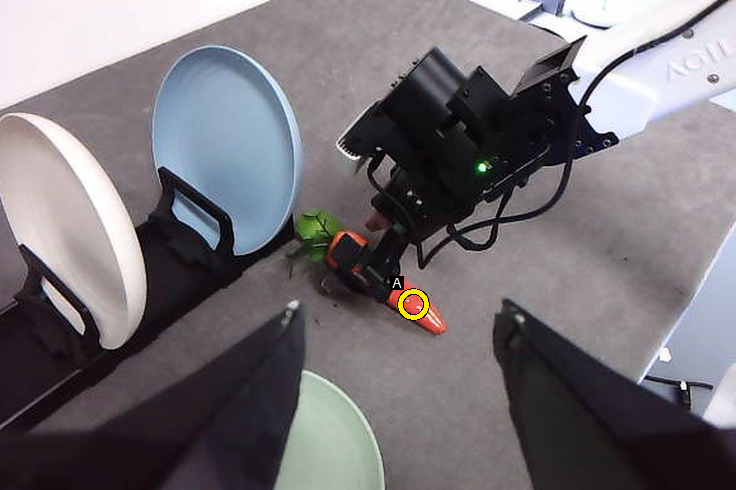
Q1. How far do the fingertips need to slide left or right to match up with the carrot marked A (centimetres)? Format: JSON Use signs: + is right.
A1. {"right_cm": 1.1}

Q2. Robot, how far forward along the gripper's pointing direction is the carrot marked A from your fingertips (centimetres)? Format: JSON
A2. {"value_cm": 37.0}

